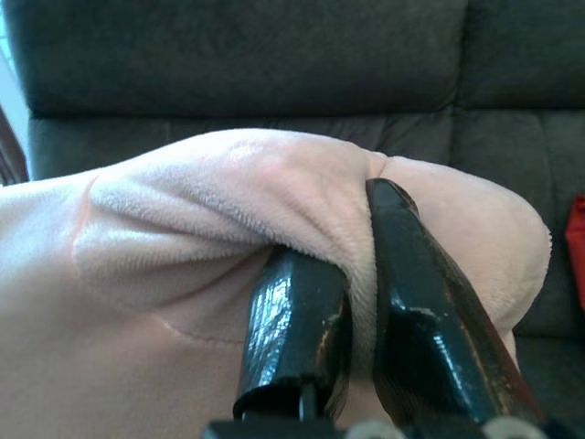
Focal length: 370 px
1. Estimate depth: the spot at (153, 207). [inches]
2.9 inches
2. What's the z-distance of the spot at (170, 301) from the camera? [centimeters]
8.3 centimeters
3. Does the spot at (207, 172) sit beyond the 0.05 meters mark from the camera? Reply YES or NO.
YES
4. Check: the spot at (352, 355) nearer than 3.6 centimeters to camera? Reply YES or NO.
NO
